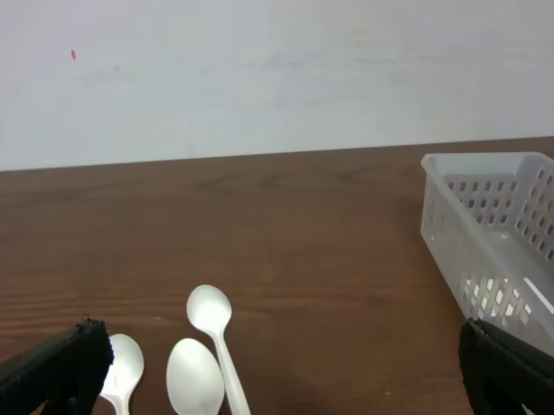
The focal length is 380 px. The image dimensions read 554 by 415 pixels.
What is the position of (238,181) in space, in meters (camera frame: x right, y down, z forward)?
(-0.056, -0.037, 0.544)

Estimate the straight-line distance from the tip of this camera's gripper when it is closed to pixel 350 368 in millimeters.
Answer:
209

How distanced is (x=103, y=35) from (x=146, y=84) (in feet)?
0.264

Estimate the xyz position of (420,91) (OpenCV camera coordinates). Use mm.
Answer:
(233, -188, 603)

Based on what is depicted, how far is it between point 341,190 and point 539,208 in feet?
0.751

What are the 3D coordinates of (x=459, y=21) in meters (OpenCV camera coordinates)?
(0.273, -0.278, 0.552)

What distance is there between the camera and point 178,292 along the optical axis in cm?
35.2

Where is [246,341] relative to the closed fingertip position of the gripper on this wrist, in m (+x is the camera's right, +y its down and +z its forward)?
(-0.024, 0.074, 0.207)

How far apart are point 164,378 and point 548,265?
35.6 cm

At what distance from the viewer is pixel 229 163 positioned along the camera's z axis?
0.596 meters

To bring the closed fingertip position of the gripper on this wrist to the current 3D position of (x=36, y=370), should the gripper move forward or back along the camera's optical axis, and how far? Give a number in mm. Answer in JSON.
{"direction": "back", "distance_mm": 24}

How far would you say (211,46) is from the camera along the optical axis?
52.4cm

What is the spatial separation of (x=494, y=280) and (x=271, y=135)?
0.422 metres

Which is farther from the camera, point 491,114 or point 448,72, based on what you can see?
point 491,114

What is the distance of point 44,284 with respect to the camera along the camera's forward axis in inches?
14.32

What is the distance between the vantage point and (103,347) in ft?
0.312

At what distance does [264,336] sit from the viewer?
306 mm

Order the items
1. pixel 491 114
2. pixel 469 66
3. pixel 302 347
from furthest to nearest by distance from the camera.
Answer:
1. pixel 491 114
2. pixel 469 66
3. pixel 302 347

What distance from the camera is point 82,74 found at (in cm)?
52.6

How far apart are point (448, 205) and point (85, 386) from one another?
0.307m

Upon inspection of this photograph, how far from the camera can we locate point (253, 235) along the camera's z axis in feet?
1.401

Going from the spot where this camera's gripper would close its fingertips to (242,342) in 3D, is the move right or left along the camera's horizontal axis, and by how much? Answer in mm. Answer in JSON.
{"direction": "left", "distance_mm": 27}

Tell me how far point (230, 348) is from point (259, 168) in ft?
1.082

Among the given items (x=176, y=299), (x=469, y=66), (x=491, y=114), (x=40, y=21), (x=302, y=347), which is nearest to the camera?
(x=302, y=347)

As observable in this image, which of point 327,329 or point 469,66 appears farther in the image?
point 469,66

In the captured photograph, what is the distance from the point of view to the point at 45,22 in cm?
48.8

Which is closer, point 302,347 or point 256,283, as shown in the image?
point 302,347
